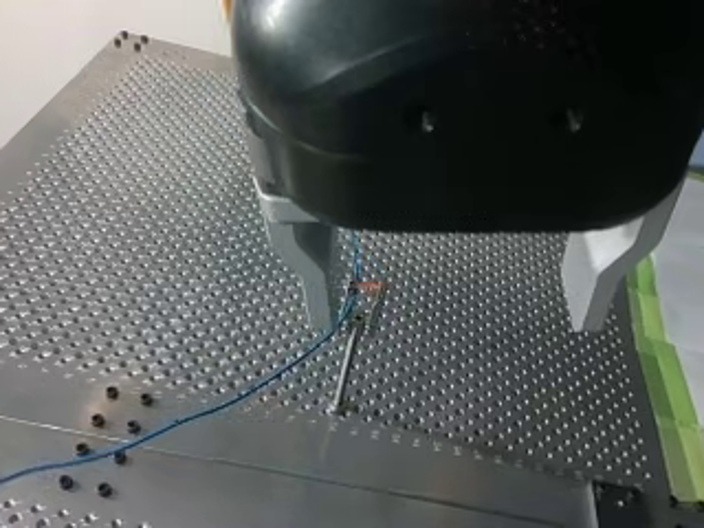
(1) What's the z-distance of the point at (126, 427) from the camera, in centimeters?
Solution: I'd estimate 58.7 centimeters.
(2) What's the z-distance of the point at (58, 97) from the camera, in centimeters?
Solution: I'd estimate 94.2 centimeters.
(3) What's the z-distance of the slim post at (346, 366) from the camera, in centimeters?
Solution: I'd estimate 60.4 centimeters.
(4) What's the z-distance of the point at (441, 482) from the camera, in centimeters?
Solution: I'd estimate 59.0 centimeters.
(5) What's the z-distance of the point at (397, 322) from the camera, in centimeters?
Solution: I'd estimate 73.0 centimeters.
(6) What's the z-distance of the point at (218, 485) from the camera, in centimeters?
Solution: I'd estimate 56.0 centimeters.
